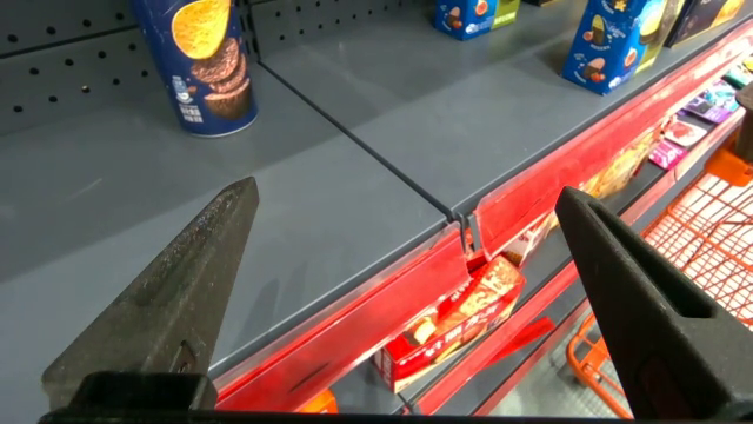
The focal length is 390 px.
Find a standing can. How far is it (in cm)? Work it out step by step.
Position in the image: (200, 59)
Edge pixels: (159, 71), (245, 54)
Apparent size = sqrt((245 - 159)^2 + (71 - 54)^2) = 88 px
Physical size: about 5.7 cm
Distance = focal length * physical size / apparent size = 390 * 5.7 / 88 = 25.3 cm
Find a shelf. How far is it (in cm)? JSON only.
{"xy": [353, 118], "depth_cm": 30.6}
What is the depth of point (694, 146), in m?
0.93
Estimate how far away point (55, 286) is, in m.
0.21
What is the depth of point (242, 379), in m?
0.18
